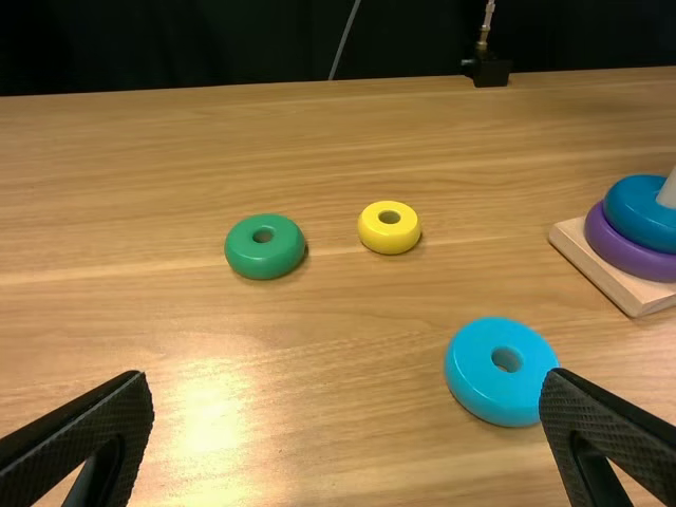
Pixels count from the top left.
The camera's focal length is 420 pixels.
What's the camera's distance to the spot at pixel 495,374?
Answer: 0.215 m
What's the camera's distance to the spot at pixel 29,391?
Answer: 0.229 m
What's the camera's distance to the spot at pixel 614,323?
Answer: 0.263 m
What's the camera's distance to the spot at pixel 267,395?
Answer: 0.227 m
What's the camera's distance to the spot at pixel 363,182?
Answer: 0.387 m
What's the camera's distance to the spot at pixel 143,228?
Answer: 0.336 m
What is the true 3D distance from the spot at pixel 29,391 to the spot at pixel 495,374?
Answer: 0.256 m
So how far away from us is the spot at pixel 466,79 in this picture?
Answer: 0.581 m
